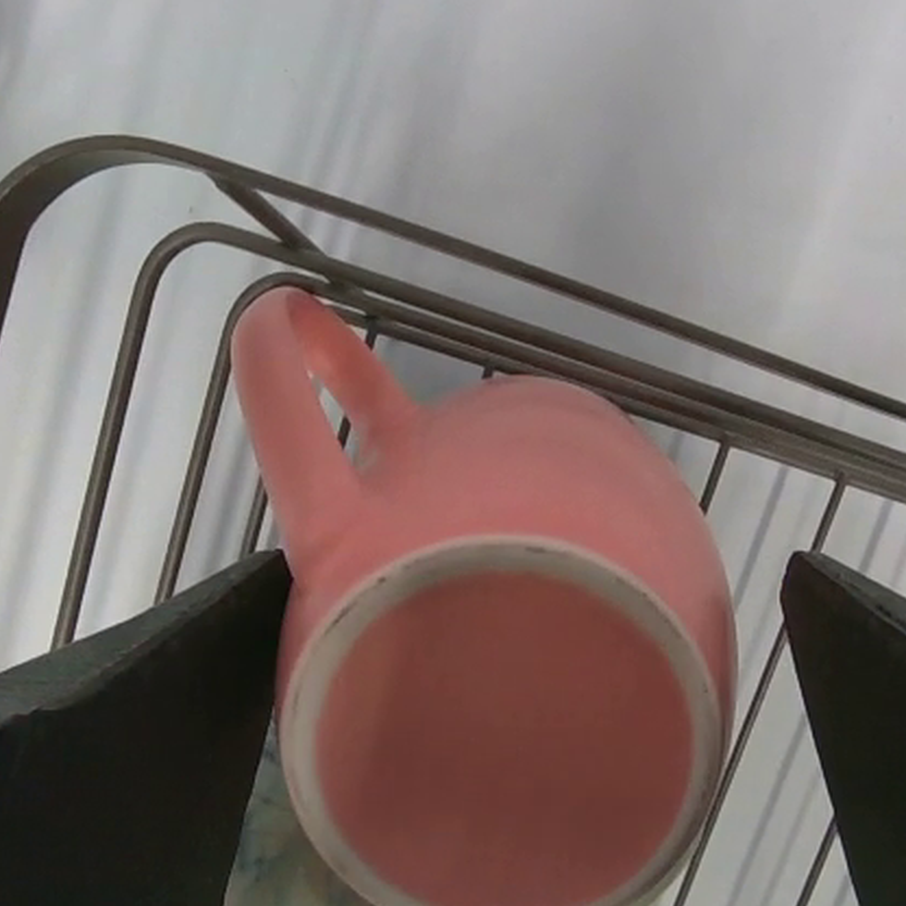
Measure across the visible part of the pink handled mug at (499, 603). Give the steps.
True size: about 6.3 cm
Endpoints: (285, 629), (724, 576)
Size in the image = sqrt((724 - 285)^2 + (629 - 576)^2) = 442 px
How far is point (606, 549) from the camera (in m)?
0.108
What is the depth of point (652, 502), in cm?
12.6
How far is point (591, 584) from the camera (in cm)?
10.6
